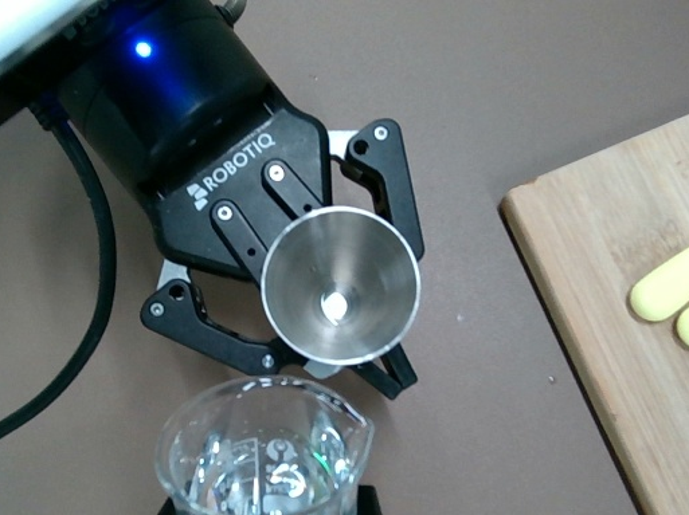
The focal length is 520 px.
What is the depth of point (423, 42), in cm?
30.2
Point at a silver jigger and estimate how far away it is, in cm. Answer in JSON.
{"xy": [340, 278], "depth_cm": 17.2}
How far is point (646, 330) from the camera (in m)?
0.255
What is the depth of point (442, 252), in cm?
28.6
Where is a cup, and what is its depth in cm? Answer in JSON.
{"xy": [262, 456], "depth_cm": 13.5}
